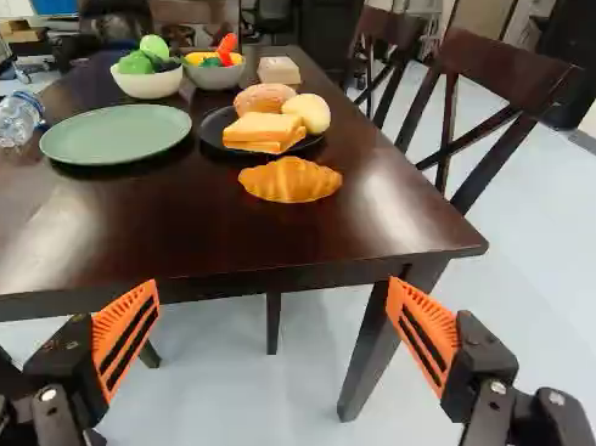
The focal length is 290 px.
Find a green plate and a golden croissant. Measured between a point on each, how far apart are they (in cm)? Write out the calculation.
Green plate: pixel (122, 134), depth ~ 53.7 cm
Golden croissant: pixel (288, 180), depth ~ 38.3 cm
Gap in the image plane ~ 32.3 cm
Depth gap = 53.7 - 38.3 = 15.4 cm
Total distance = sqrt(gap in the image plane**2 + depth gap**2) = sqrt(32.3**2 + 15.4**2) = 35.8 cm
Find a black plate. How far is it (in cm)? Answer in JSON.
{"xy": [219, 119], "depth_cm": 59.9}
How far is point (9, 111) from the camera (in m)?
0.454
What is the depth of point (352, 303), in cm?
110.3
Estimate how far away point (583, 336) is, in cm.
103.6
